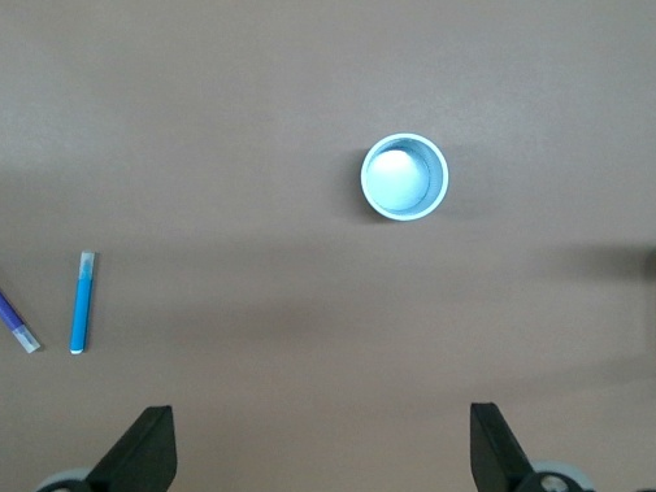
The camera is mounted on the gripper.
Q1. Quick one: depth of pixel (528, 79)? Use cm. Say it as you would aloud.
A1. Fifty-eight centimetres.

Q2. Estimate the camera's range to pixel (547, 26). Use cm. Say it as you would aloud.
A2. Fifty-seven centimetres.

Q3. From the camera, how far is pixel (5, 212)? Use cm. Say it as you would aloud.
A3. Sixty-five centimetres.

